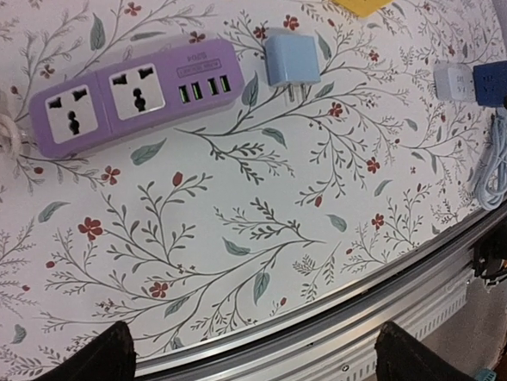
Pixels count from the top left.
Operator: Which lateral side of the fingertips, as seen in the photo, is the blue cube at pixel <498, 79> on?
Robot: right
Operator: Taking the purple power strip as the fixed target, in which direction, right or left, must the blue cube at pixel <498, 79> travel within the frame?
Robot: left
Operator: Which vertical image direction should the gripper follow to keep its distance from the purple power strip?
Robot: down
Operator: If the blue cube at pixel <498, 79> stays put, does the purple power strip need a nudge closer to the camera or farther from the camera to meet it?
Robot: farther
